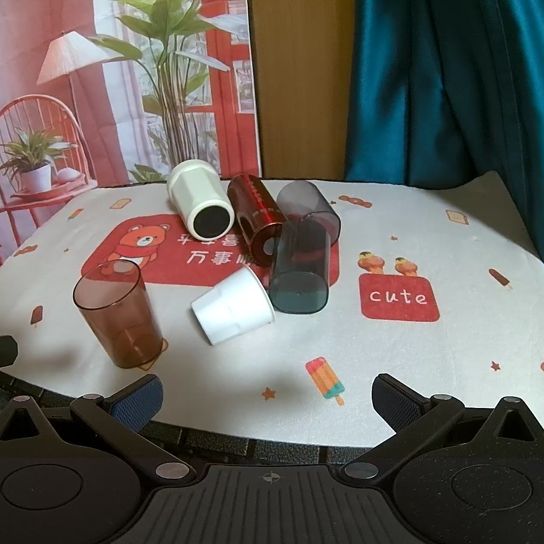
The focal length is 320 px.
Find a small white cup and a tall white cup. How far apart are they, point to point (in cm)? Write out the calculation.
Small white cup: at (233, 306), depth ≈ 29.3 cm
Tall white cup: at (201, 205), depth ≈ 41.1 cm
Offset in the image plane ≈ 14.4 cm
Depth offset = 41.1 − 29.3 = 11.8 cm
Distance = √(offset in the image plane² + depth offset²) = √(14.4² + 11.8²) = 18.6 cm
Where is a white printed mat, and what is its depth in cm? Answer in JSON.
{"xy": [434, 357], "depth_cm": 28.9}
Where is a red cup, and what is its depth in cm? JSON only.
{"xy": [259, 220], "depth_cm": 38.6}
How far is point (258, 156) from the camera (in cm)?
80.6
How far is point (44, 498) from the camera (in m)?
0.04
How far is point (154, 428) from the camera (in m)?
0.26
